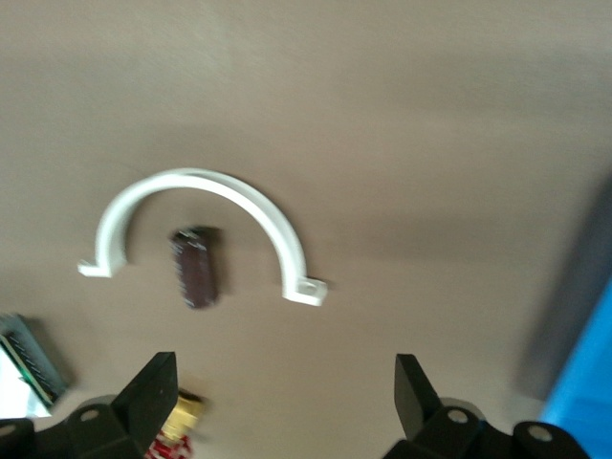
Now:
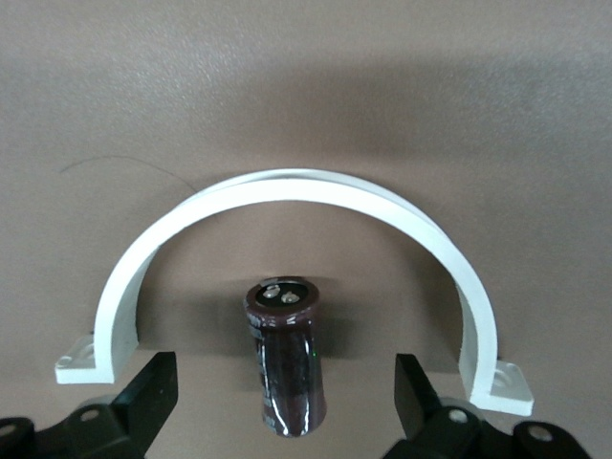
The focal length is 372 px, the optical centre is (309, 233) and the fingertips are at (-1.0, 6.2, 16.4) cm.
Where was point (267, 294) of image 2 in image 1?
[184, 234]
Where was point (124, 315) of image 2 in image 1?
[116, 242]
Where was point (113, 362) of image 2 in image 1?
[110, 266]
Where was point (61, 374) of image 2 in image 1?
[81, 268]
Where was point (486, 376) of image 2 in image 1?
[292, 283]
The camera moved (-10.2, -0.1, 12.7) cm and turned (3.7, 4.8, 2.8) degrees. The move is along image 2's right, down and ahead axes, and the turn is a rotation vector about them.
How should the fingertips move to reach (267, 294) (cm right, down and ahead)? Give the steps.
In image 1: (184, 234)
Lens distortion: small
Without the rotation = (184, 234) rotated by (-3.7, -4.8, -2.8) degrees = (149, 266)
Disparity in x = 149 - 267 = -118 px
Pixels from centre = 149 - 309 = -160 px
Depth = (focal length * move right - pixels from centre * move ahead) / disparity = (372 * (-10.2) - (-160) * 12.7) / (-118) = (-3794.4 - (-2032)) / (-118) = -1762.4 / (-118) = 14.9 cm
Right of the camera = (x - centre x) * depth / focal length = (267 - 309) * 14.9 / 372 = -1.7 cm
Down from the camera = (y - centre y) * depth / focal length = (294 - 233) * 14.9 / 372 = 2.4 cm
Offset = (right, down, depth) - fingertips = (-1.7, 2.4, 14.9) - (-1.0, 6.2, 16.4) = (-0.7, -3.8, -1.5) cm
Is that point where the fingertips would close? no
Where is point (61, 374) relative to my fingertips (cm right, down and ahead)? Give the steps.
In image 1: (81, 268)
Lens distortion: small
Without the rotation = (81, 268) rotated by (-3.7, -4.8, -2.8) degrees = (36, 308)
Disparity in y = 308 - 374 = -66 px
Pixels from centre = 308 - 233 = 75 px
Depth = (focal length * move down - pixels from centre * move ahead) / disparity = (372 * (-0.1) - 75 * 12.7) / (-66) = (-37.2 - 952.5) / (-66) = -989.7 / (-66) = 15.0 cm
Right of the camera ~ -10.1 cm
Down from the camera ~ 5.8 cm
Offset = (right, down, depth) - fingertips = (-10.1, 5.8, 15.0) - (-1.0, 6.2, 16.4) = (-9.1, -0.4, -1.4) cm
Is that point where the fingertips would close? no
